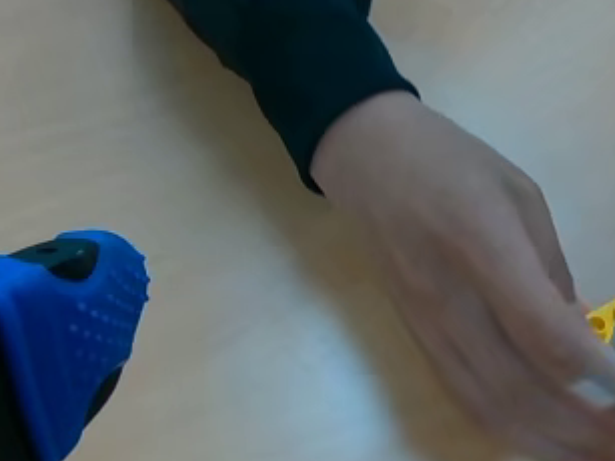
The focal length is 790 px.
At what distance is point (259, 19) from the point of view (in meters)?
0.336

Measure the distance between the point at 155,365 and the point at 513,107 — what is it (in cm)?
22.5

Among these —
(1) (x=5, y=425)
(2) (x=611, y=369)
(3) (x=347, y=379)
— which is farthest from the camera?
(3) (x=347, y=379)

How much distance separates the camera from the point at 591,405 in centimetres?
25.8

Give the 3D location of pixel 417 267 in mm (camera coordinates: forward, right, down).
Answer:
(288, 41, 14)

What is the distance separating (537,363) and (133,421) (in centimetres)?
16.5

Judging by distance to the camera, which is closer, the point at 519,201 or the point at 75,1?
the point at 519,201

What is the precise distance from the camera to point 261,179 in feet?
1.297

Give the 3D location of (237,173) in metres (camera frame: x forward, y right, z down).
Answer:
(0.399, -0.034, -0.028)

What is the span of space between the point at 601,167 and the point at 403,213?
15.2 cm

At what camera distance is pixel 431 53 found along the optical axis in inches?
17.38

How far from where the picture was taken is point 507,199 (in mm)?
277

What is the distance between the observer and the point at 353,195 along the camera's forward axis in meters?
0.307

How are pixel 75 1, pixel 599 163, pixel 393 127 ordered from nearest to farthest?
pixel 393 127, pixel 599 163, pixel 75 1

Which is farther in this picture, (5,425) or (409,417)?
(409,417)

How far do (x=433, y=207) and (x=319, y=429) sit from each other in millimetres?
104

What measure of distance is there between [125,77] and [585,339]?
29.7cm

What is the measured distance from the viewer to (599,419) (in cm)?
25.9

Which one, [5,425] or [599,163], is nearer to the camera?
[5,425]

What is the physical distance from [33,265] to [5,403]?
1.6cm

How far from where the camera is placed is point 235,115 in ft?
1.387

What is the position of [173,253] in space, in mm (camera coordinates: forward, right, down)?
(374, -61, 11)

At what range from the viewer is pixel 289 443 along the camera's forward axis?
315 mm
